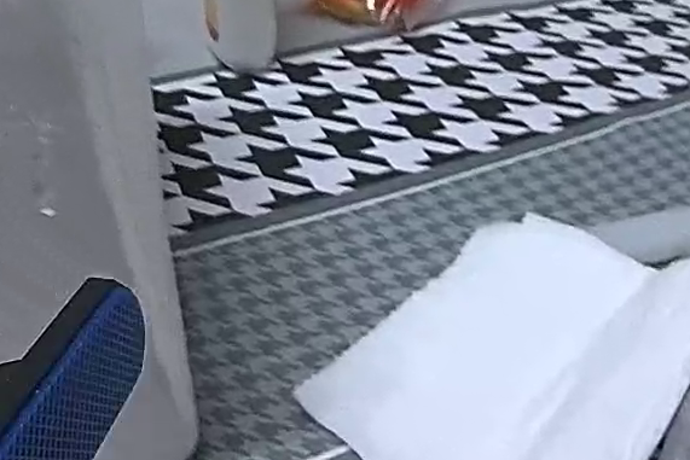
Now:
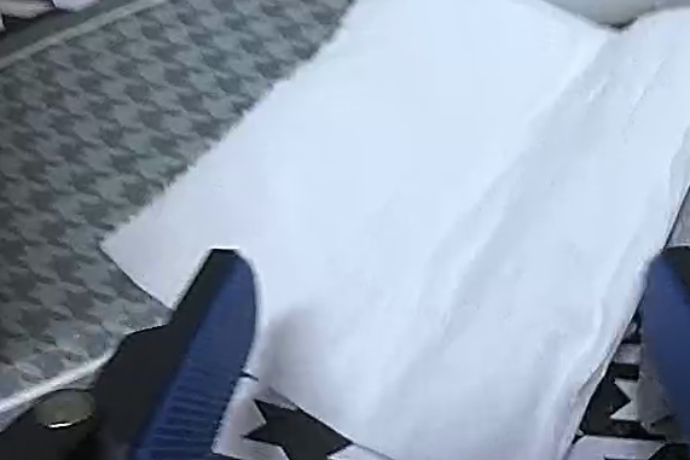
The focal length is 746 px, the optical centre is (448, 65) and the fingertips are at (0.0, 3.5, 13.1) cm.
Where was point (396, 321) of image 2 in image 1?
[494, 454]
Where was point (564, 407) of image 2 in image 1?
out of view
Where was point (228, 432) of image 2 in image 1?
out of view
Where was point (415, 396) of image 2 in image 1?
out of view
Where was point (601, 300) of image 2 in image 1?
[630, 446]
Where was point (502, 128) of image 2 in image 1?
[571, 334]
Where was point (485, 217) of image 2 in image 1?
[558, 390]
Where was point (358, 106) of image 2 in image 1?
[472, 313]
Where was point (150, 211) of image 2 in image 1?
[323, 374]
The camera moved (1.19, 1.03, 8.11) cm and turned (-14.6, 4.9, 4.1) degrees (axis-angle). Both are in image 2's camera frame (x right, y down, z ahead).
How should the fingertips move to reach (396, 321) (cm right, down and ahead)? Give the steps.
Match in image 1: (494, 454)
Lens distortion: too large to triangulate
Estimated depth: about 14.0 cm
Right of the camera: about -1.0 cm
Down from the camera: about 5.0 cm
From the fingertips = (right, down, depth) - fingertips = (-1.0, 5.0, 14.0) - (0.0, 3.5, 13.1) = (-1.0, 1.5, 0.9) cm
If I closed now, would that point be between the fingertips? maybe
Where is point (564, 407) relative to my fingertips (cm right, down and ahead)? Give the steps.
Match in image 1: out of view, so can't triangulate
Estimated depth: about 11.7 cm
Right of the camera: about 2.0 cm
Down from the camera: about 5.9 cm
From the fingertips = (right, down, depth) - fingertips = (2.0, 5.9, 11.7) - (0.0, 3.5, 13.1) = (2.0, 2.4, -1.4) cm
If I closed now, would that point be between the fingertips? no
